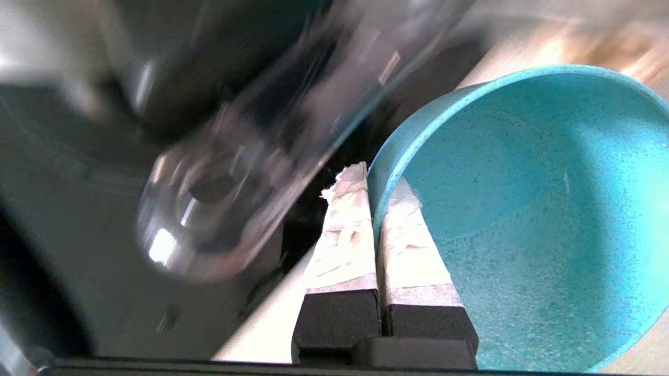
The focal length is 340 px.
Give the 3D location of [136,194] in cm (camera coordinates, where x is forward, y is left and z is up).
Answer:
(20.1, 11.8, -0.2)

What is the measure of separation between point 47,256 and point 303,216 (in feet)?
0.500

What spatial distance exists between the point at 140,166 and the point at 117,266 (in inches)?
2.39

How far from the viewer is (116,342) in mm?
201

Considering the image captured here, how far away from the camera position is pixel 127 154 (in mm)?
202

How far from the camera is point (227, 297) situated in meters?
0.205

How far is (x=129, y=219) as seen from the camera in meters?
0.199

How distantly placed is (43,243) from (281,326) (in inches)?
5.86

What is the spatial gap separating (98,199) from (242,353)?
0.126 metres

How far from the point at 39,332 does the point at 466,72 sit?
0.302m

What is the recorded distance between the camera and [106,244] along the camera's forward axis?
199mm

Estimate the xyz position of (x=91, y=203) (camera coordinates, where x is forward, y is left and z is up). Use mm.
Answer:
(197, 143, -7)

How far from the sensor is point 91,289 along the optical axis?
200 millimetres

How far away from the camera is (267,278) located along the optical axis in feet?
0.684

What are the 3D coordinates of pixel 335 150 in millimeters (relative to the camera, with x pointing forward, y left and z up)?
(212, 0, 26)

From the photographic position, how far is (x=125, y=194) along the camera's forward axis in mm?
200

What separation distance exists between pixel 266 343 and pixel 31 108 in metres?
0.196

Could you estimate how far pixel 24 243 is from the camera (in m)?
0.198
